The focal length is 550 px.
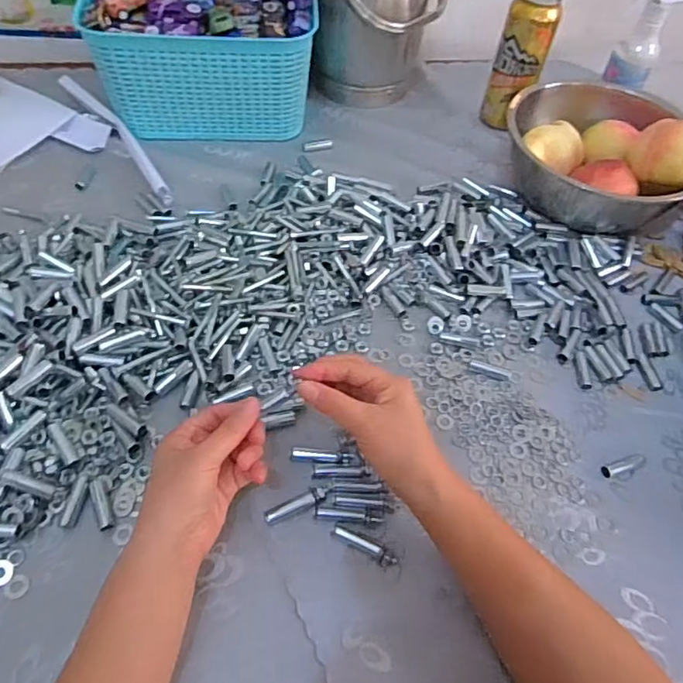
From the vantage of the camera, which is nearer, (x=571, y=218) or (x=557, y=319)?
(x=557, y=319)

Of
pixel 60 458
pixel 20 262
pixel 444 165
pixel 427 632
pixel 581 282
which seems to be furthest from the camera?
pixel 444 165

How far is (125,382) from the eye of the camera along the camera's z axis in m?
0.487

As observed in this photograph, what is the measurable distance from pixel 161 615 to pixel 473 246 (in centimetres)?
45.5

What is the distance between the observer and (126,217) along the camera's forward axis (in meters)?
0.617

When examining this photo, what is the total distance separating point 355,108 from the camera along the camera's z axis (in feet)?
2.613

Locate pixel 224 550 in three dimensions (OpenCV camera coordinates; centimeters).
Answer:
(-9.0, 16.1, 42.1)

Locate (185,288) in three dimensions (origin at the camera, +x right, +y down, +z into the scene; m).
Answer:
(-0.149, -0.051, 0.522)

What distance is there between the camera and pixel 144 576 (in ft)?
1.125

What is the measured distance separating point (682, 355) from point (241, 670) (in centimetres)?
51.2

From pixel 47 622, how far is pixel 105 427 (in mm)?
151

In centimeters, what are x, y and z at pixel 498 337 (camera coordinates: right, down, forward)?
(16.1, -0.4, 56.2)

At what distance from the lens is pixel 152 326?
51.6 centimetres

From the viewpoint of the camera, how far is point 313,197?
0.631m

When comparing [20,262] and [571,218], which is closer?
[20,262]

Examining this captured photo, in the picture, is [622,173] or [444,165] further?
[444,165]

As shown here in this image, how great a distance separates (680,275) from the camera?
63.2 cm

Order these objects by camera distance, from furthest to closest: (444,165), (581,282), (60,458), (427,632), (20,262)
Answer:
(444,165), (581,282), (20,262), (60,458), (427,632)

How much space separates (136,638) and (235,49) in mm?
604

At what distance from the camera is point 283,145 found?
2.388 feet

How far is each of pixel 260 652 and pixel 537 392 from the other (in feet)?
1.084

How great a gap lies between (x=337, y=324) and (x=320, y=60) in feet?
1.439

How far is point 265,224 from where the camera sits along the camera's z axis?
601mm
